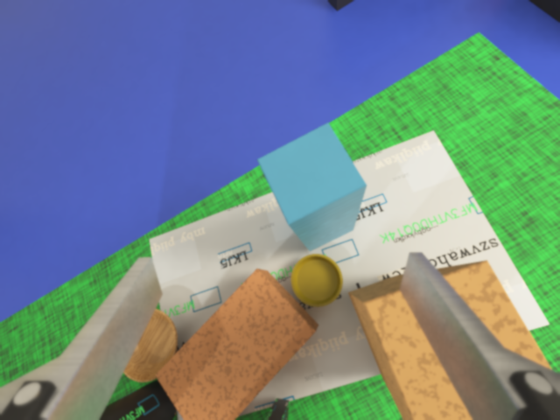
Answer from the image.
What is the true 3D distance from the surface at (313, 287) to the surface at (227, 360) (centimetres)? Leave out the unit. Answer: 12.4
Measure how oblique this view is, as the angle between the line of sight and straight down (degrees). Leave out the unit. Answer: 19
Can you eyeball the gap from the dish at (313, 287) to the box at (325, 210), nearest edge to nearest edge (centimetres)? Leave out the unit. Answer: 0.5
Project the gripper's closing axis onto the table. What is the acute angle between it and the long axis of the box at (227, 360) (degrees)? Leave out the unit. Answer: 44
